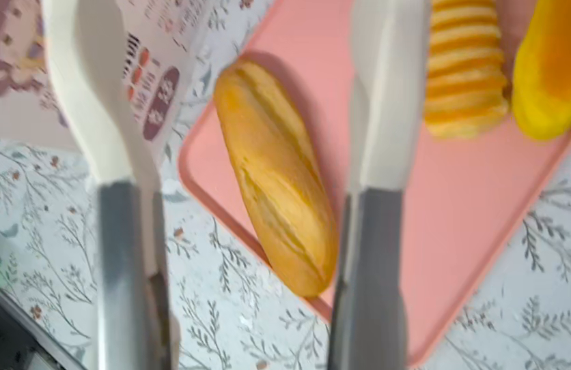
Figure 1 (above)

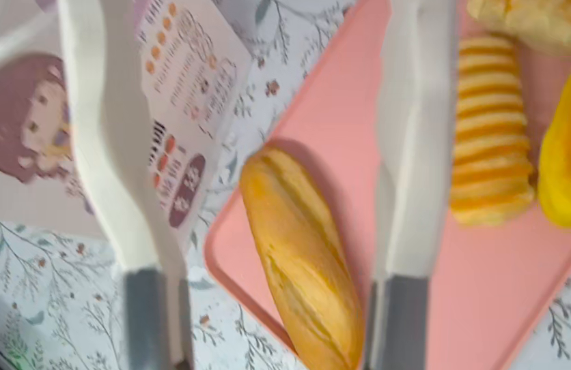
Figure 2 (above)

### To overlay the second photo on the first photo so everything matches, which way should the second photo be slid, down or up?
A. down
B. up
B

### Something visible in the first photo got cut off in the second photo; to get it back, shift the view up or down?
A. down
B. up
A

